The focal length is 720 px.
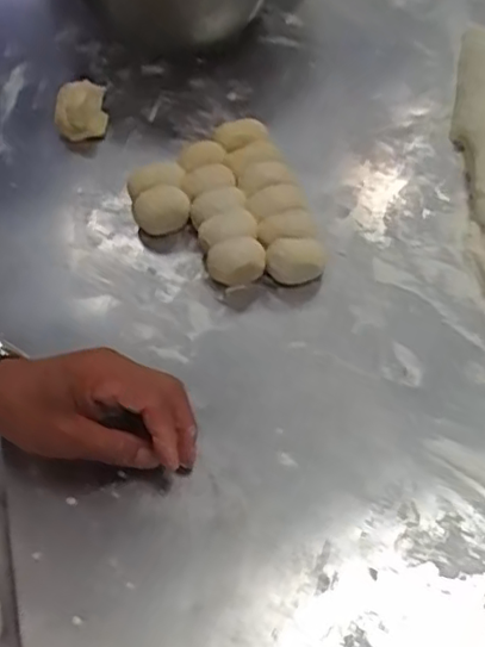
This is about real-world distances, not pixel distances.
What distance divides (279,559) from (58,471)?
6.75 inches

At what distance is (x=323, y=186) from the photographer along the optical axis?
2.266ft

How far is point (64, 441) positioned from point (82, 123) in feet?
1.184

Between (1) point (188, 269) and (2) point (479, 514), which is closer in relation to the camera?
(2) point (479, 514)

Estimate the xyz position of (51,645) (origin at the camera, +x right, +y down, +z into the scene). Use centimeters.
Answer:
(-12.3, 20.7, 44.4)

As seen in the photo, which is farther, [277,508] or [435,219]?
[435,219]

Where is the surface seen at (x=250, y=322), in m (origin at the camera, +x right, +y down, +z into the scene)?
(0.007, 0.000, 0.591)

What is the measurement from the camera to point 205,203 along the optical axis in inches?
24.99

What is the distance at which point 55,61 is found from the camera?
80.9cm

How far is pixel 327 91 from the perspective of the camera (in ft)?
2.568

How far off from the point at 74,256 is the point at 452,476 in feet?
1.200

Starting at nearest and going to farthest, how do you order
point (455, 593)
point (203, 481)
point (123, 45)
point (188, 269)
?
point (455, 593), point (203, 481), point (188, 269), point (123, 45)

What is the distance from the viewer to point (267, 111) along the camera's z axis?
726 mm

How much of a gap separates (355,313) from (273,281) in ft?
0.243

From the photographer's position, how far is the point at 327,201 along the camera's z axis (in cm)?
66.7

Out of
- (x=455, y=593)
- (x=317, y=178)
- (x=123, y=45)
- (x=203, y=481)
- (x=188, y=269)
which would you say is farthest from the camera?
(x=123, y=45)

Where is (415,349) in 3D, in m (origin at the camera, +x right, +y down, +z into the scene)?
(0.135, 0.022, 0.568)

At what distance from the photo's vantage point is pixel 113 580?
46.6cm

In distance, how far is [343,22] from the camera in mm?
831

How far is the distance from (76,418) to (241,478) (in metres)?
0.125

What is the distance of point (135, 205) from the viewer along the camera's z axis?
2.104 ft

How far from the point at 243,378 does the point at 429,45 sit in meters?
0.441

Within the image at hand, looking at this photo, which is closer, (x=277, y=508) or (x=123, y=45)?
(x=277, y=508)
